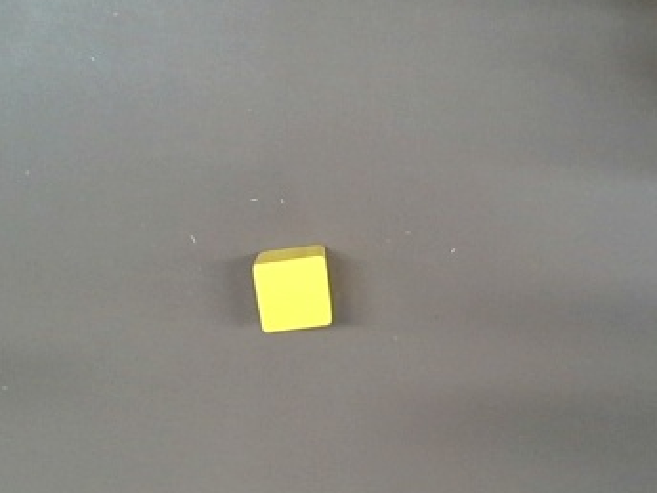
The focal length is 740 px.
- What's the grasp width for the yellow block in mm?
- 50 mm
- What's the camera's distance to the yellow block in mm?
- 505 mm
